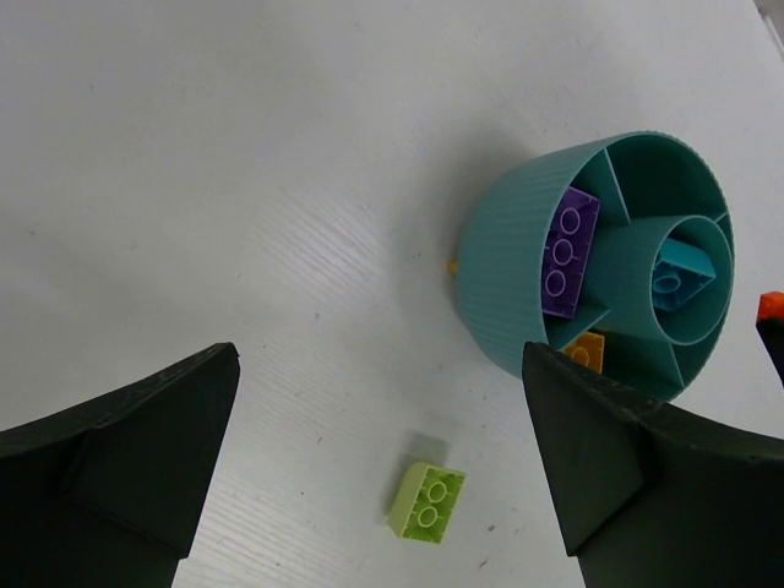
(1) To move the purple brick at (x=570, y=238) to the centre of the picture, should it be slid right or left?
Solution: left
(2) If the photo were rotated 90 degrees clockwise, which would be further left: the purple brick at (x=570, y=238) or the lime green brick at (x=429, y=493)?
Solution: the lime green brick
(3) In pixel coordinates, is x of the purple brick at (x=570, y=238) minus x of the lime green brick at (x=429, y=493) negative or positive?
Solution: positive
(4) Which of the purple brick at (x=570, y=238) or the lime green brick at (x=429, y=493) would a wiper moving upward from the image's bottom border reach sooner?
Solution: the lime green brick
